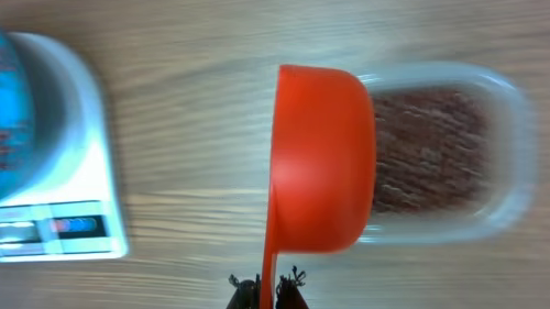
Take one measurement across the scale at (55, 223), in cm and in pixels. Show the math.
Actual span ~ 21.7 cm
Opposite edges: (44, 36), (50, 260)
Span in pixels = sqrt((50 - 44)**2 + (260 - 36)**2) = 224 px
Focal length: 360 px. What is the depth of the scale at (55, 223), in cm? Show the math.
Depth = focal length * actual span / span in pixels = 360 * 21.7 / 224 = 34.9 cm
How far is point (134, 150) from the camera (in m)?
0.347
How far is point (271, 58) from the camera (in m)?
0.316
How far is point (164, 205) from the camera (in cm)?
35.1
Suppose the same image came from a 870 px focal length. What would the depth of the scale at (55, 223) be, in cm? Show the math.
Depth = focal length * actual span / span in pixels = 870 * 21.7 / 224 = 84.3 cm
